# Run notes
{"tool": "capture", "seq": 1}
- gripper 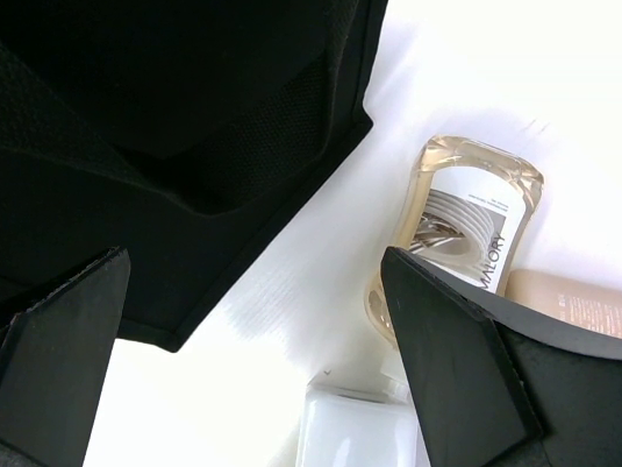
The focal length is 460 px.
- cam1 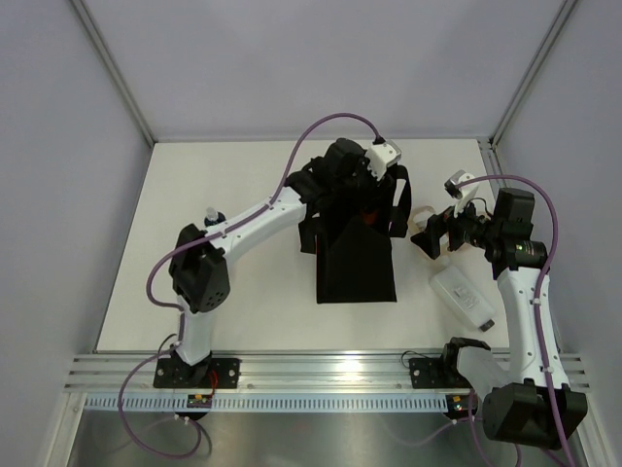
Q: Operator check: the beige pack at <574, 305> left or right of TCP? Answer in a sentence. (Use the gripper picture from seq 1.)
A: For the beige pack at <574, 305>, it's right.
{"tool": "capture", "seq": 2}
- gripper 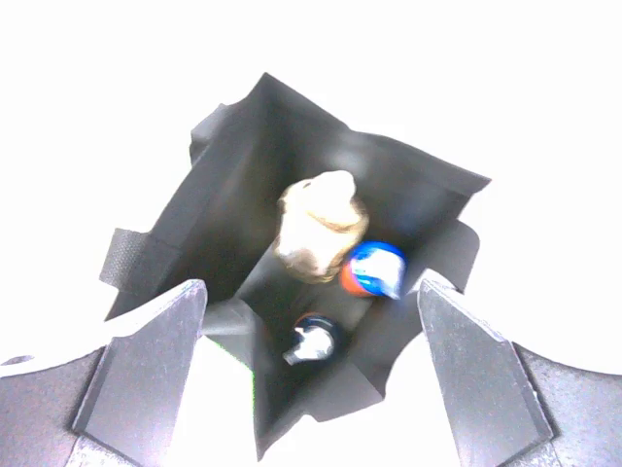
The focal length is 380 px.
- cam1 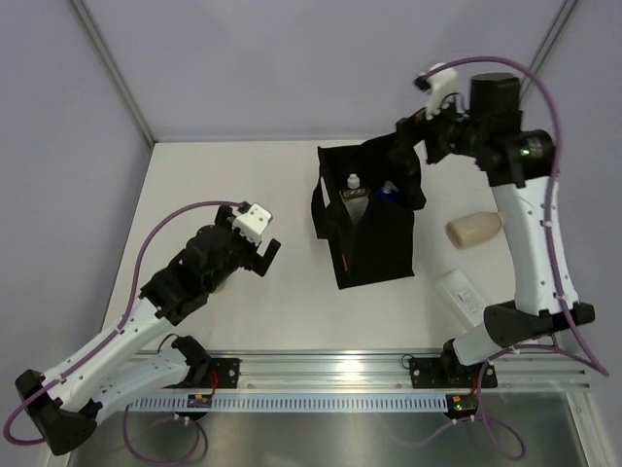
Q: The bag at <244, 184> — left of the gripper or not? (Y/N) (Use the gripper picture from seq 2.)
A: Y
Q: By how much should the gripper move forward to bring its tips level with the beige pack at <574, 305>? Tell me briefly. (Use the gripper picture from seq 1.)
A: Estimated 0.052 m.
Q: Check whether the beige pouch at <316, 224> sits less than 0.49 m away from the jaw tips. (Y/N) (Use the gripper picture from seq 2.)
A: Y
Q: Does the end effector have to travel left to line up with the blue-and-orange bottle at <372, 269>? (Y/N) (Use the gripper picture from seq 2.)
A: N
